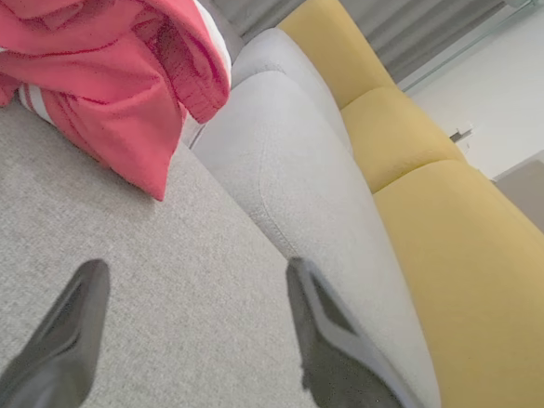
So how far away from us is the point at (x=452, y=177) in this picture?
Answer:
Around 156.5 centimeters.
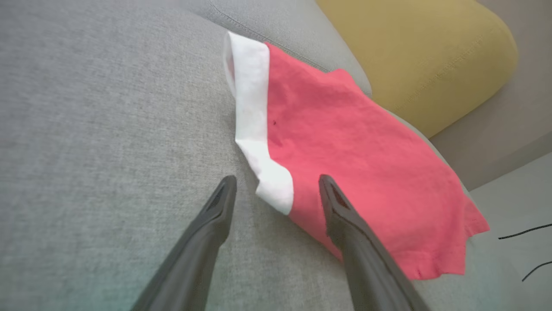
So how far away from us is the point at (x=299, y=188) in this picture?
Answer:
Around 10.9 centimeters.
